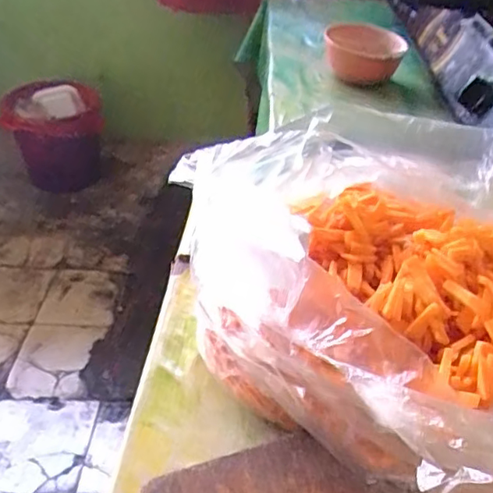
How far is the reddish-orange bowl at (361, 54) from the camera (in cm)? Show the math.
Opposite edges: (325, 48), (408, 48)
Physical span ≈ 13.5 cm
Apparent span = 408 - 325 = 83 px
Focal length ≈ 580 px
Depth = focal length * physical span / apparent span = 580 * 13.5 / 83 = 94.3 cm
